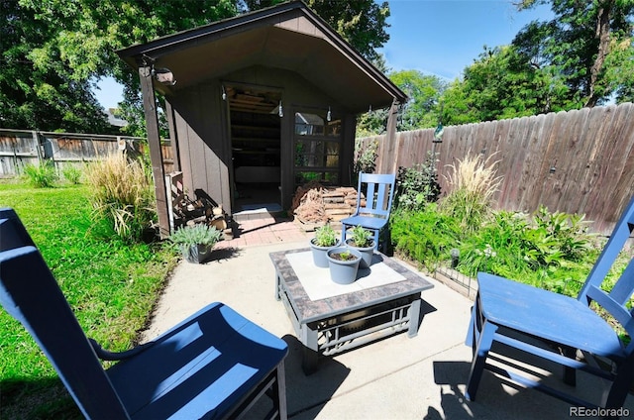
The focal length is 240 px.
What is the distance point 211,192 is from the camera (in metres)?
4.23

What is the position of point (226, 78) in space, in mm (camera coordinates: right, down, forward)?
(-1491, -2159, 3912)

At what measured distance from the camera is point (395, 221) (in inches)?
142

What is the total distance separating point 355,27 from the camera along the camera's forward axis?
9594 millimetres

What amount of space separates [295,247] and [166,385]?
2.54 meters

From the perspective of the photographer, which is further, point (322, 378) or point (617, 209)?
point (617, 209)

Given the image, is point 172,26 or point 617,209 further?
point 172,26

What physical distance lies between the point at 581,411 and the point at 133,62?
4.52 m

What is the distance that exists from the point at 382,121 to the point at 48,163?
18.1 m

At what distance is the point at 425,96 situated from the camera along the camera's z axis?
2302cm

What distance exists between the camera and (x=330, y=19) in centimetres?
962

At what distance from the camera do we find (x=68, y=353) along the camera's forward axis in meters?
0.48

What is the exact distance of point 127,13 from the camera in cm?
735

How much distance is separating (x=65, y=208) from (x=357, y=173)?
19.8 ft

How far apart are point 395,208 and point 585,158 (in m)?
2.52

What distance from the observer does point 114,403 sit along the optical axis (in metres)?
0.56

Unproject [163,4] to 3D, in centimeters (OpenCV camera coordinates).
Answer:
(-501, -672, 778)

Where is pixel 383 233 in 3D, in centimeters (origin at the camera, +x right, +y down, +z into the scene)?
(87, 30, 308)

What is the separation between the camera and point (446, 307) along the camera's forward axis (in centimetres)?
217

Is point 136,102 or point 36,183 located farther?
point 136,102

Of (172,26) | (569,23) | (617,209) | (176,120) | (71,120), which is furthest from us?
(71,120)

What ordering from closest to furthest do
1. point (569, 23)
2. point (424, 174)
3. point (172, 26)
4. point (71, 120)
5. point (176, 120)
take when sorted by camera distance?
point (176, 120) < point (424, 174) < point (172, 26) < point (569, 23) < point (71, 120)

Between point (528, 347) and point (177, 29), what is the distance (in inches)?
451
